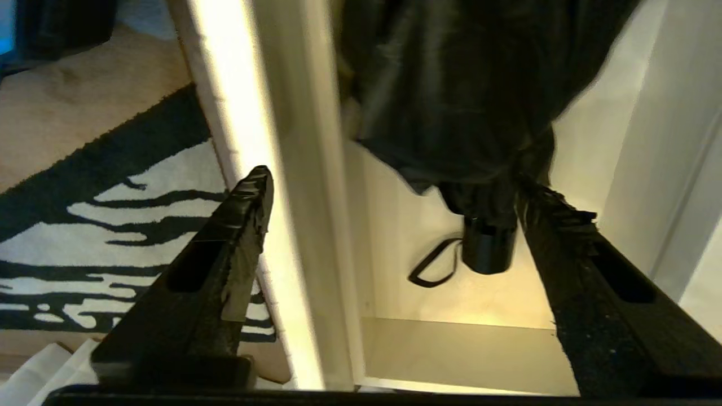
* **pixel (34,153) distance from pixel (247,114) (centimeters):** 77
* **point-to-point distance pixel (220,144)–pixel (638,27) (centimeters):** 57
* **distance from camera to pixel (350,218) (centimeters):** 24
